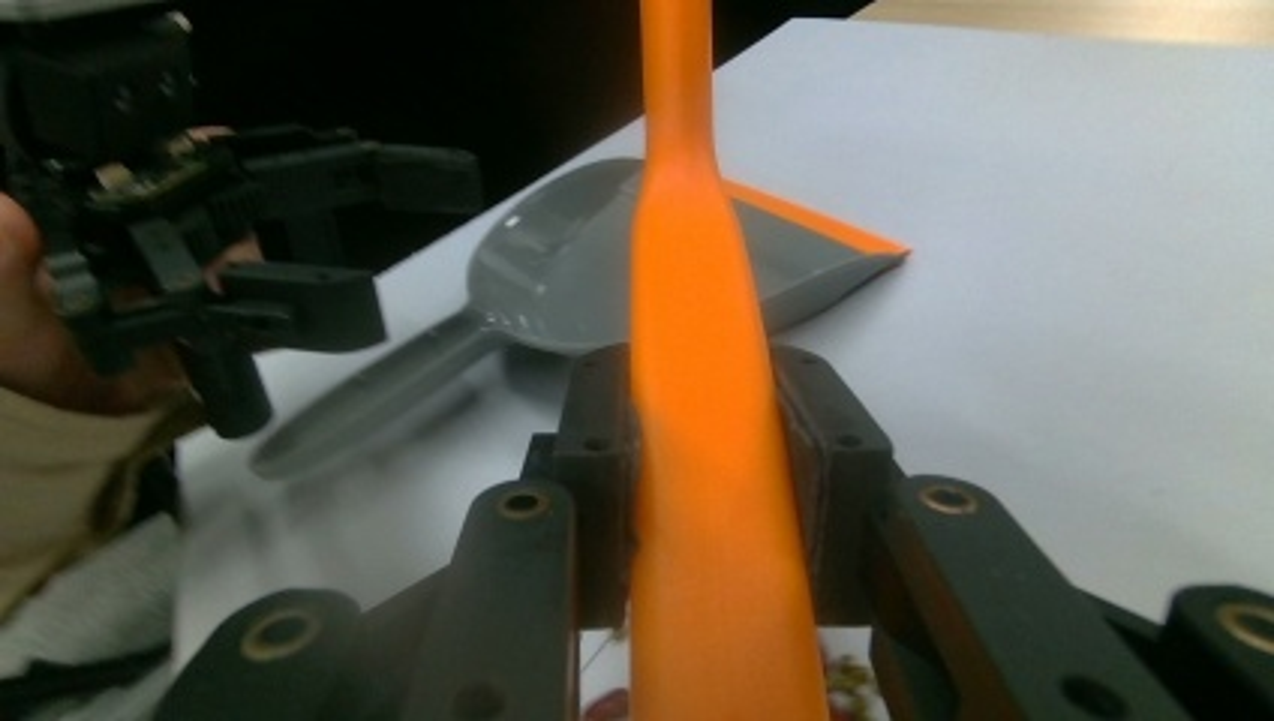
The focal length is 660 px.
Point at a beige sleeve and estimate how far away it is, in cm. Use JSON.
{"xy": [73, 455], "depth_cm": 22.9}
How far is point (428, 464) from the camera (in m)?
0.269
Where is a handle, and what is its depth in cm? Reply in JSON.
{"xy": [377, 395], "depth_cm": 25.3}
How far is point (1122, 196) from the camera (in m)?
0.244
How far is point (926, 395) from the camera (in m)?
0.211
